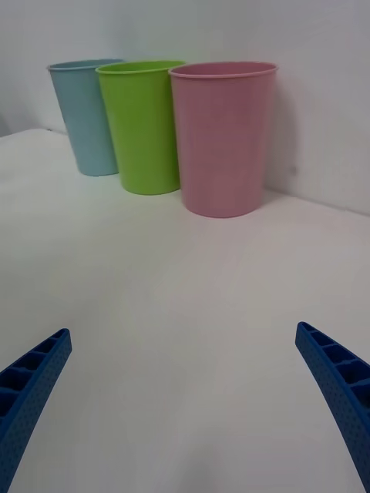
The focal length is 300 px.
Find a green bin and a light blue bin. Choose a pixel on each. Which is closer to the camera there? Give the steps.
Green bin: pixel (142, 126), depth: about 53.2 cm
Light blue bin: pixel (85, 115), depth: about 62.3 cm
Compare the depths: 53.2 < 62.3
Answer: green bin
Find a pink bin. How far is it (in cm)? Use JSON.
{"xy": [224, 139], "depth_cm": 44.6}
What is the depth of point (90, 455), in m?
0.24
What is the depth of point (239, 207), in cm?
52.2
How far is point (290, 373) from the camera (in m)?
0.29
